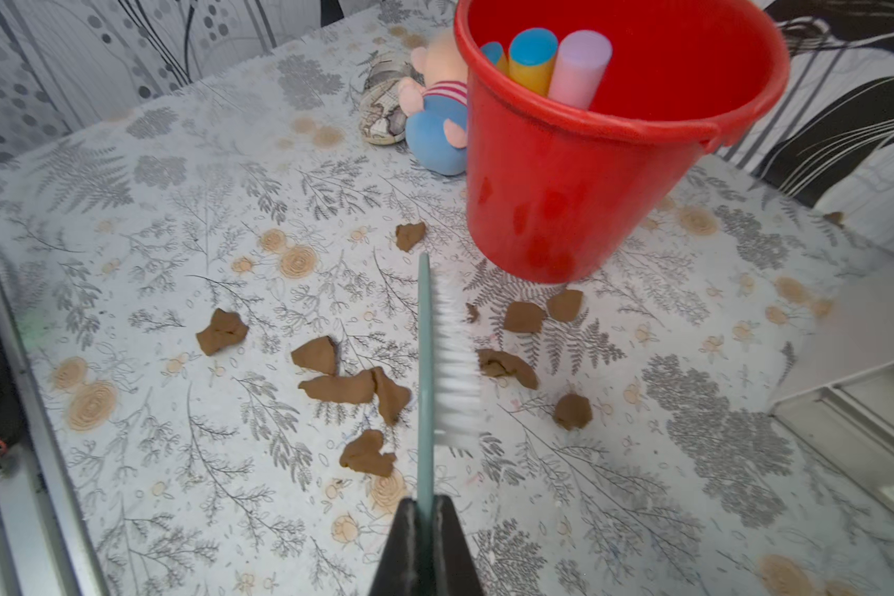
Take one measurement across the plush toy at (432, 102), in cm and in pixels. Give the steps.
Actual size ~ 13.7 cm
Edge pixels: (432, 170), (433, 41)
Apparent size = sqrt((433 - 432)**2 + (170 - 41)**2) = 129 px
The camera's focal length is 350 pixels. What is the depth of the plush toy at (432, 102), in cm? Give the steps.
Depth = focal length * actual size / apparent size = 350 * 13.7 / 129 = 37.2 cm
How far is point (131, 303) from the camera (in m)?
0.340
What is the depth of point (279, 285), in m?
0.351
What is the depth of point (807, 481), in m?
0.274
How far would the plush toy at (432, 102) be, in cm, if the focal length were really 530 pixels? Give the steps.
Depth = focal length * actual size / apparent size = 530 * 13.7 / 129 = 56.3 cm
